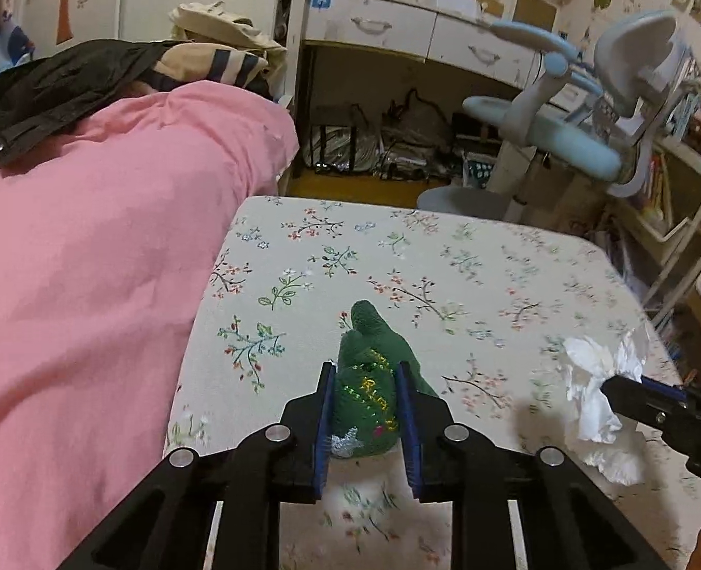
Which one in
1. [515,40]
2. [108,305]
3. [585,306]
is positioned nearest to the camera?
[108,305]

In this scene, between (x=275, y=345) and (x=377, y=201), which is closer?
(x=275, y=345)

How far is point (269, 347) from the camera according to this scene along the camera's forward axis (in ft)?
0.661

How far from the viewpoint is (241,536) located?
0.044 m

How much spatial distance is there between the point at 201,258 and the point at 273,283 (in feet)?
0.233

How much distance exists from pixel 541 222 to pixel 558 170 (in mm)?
185

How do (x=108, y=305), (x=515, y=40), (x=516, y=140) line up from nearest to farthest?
(x=108, y=305)
(x=515, y=40)
(x=516, y=140)

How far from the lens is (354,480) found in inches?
5.87

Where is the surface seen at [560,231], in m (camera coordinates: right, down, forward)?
(0.688, -0.181, 0.878)

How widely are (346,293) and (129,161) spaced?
0.285 meters

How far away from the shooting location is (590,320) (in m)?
0.268

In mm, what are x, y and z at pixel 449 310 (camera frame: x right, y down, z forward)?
(80, 21, 251)

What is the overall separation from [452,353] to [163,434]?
0.200 metres

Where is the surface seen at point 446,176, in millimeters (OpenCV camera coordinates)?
(455, -517, 1415)

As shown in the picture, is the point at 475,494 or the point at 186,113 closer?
the point at 475,494

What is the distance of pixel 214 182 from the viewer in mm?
312

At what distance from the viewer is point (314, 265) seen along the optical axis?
0.864 ft

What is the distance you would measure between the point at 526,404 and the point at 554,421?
0.028 meters

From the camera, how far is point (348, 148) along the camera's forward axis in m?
1.281

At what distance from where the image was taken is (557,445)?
170 millimetres

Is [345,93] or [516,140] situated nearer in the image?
[516,140]

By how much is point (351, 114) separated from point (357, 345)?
1.494 metres

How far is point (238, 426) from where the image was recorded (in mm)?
159
